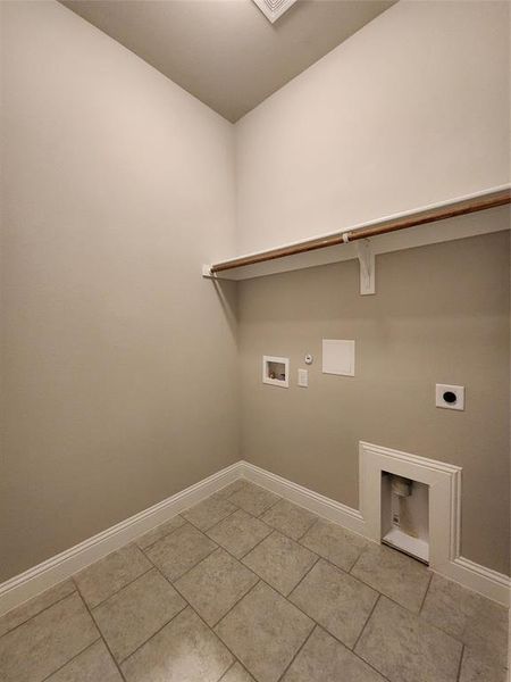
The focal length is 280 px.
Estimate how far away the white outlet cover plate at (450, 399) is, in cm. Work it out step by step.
Edge pixels: (435, 397), (464, 397)
True span: about 13.7 cm
Span in the image = 464 - 435 = 29 px
Depth = focal length * true span / span in the image = 280 * 13.7 / 29 = 132.3 cm
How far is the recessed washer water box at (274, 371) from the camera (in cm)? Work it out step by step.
Edge pixels: (275, 357), (275, 385)
True span: about 20.7 cm
Span in the image = 385 - 357 = 28 px
Depth = focal length * true span / span in the image = 280 * 20.7 / 28 = 207.0 cm
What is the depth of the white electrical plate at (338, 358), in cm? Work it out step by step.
Edge pixels: (338, 339), (338, 375)
True span: about 21.5 cm
Span in the image = 375 - 339 = 36 px
Depth = focal length * true span / span in the image = 280 * 21.5 / 36 = 167.2 cm
